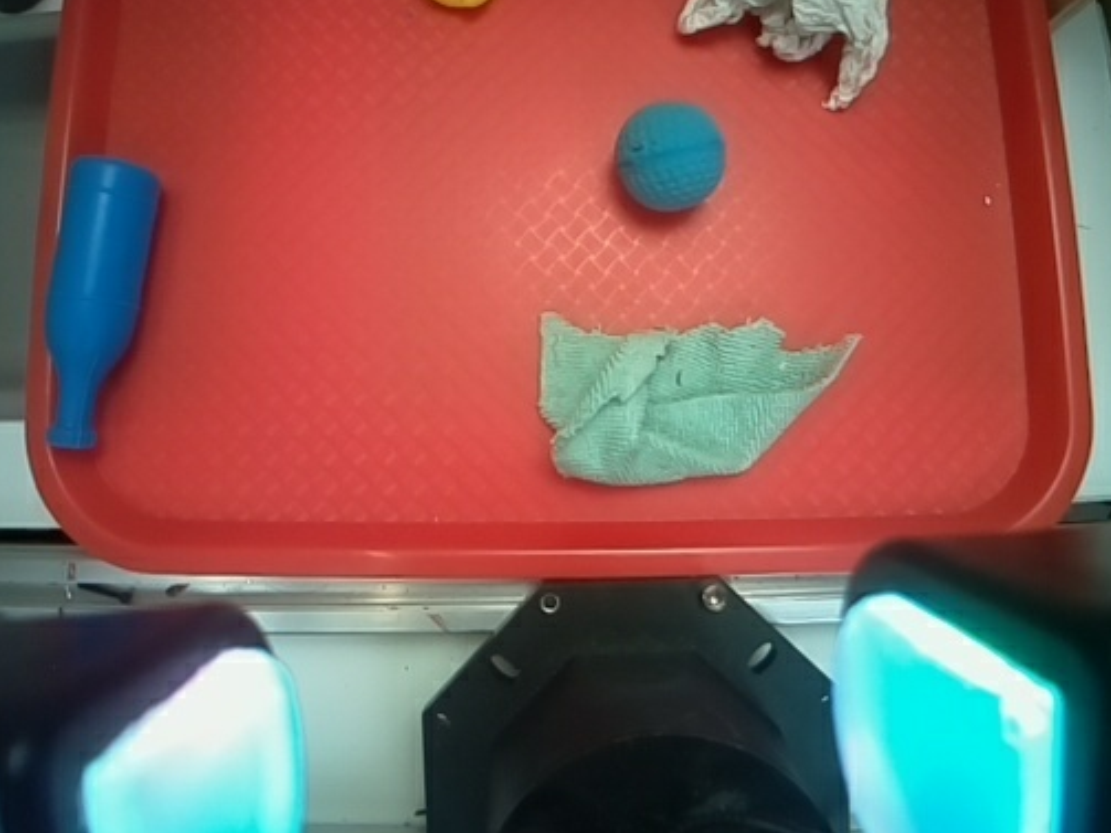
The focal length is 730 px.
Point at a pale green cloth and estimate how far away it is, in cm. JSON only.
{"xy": [676, 401], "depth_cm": 27.8}
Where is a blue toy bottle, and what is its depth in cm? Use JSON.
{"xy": [98, 290], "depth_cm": 26.8}
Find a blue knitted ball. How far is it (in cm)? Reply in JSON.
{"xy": [670, 157], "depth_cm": 27.1}
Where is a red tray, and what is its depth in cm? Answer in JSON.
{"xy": [345, 522], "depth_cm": 28.6}
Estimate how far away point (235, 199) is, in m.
0.296
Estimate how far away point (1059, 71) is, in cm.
31.9
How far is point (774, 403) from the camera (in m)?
0.282
